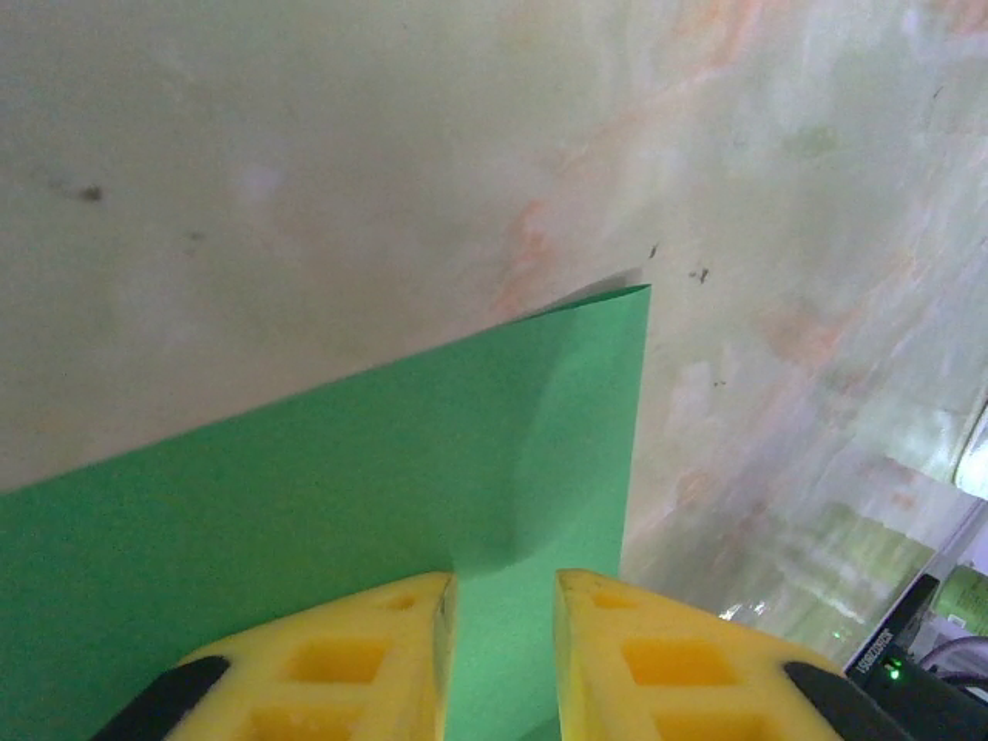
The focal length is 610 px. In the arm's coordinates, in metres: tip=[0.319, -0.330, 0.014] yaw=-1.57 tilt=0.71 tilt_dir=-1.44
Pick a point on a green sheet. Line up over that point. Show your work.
Green sheet: at (471, 456)
Going straight down, the gripper lands at: (494, 554)
Gap right in the picture ≈ -0.005 m
Gap up in the picture ≈ 0.020 m
Picture right, in the arm's axes = (cos(yaw), sin(yaw)) = (cos(-1.57), sin(-1.57)) = (0.001, -1.000)
Picture up, in the arm's axes = (-sin(yaw), cos(yaw)) = (1.000, 0.001)
Move = gap right × picture right + gap up × picture up = -0.005 × (0.001, -1.000) + 0.020 × (1.000, 0.001) = (0.020, 0.005) m
Goal = tip + move = (0.319, -0.330) + (0.020, 0.005) = (0.339, -0.325) m
Length of the move = √(0.020² + 0.005²) = 0.021 m
Lined up before moving (within 0.02 m)? 0.021 ≥ 0.02, so no
